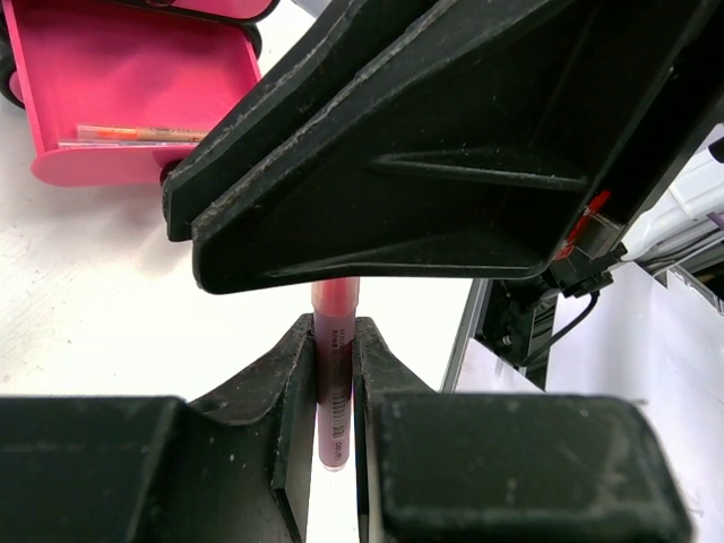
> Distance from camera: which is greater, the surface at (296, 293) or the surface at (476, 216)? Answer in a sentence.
Checking the surface at (296, 293) against the surface at (476, 216), the farther from the camera turns out to be the surface at (296, 293).
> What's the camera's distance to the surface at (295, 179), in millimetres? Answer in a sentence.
In camera coordinates, the surface at (295, 179) has a depth of 78 mm.
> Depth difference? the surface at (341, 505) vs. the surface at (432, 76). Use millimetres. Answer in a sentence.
Relative to the camera, the surface at (341, 505) is deeper than the surface at (432, 76) by 279 mm.
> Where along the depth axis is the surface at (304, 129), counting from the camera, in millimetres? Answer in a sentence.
Relative to the camera, the surface at (304, 129) sits at a depth of 79 mm.
